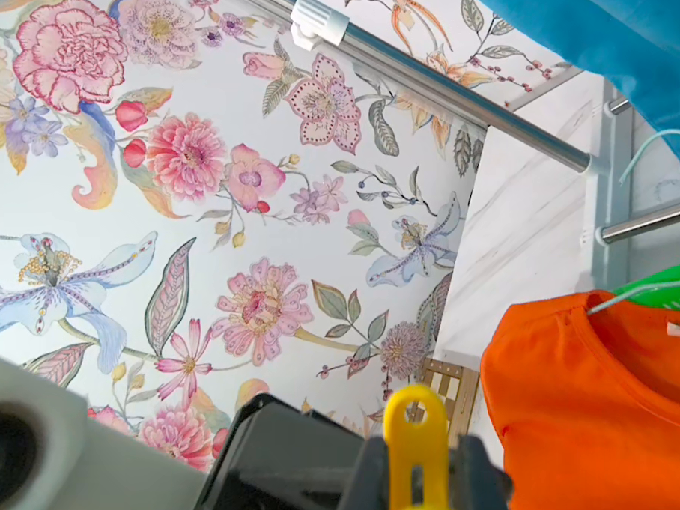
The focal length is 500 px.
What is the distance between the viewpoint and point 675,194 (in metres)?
0.459

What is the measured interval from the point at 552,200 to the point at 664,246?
211 mm

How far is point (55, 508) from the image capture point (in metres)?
0.135

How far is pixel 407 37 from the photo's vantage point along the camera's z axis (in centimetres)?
84.1

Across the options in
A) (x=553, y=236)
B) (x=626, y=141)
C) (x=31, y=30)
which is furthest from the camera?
(x=31, y=30)

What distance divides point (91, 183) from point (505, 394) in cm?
65.5

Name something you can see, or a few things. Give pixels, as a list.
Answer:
- yellow clothespin [417, 476]

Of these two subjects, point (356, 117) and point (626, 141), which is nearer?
point (626, 141)

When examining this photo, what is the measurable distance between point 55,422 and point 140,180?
2.422 ft

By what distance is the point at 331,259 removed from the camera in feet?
2.940

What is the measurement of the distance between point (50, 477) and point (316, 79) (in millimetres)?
849

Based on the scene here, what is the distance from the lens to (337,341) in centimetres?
89.0

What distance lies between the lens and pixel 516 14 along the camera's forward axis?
43.3 cm

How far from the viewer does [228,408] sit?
83.7 cm

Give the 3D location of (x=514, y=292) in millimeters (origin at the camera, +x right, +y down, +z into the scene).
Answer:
(246, 47, 682)

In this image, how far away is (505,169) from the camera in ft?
2.654

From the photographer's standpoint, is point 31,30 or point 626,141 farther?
point 31,30

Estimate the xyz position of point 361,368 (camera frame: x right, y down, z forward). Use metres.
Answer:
(0.044, 0.176, 0.898)
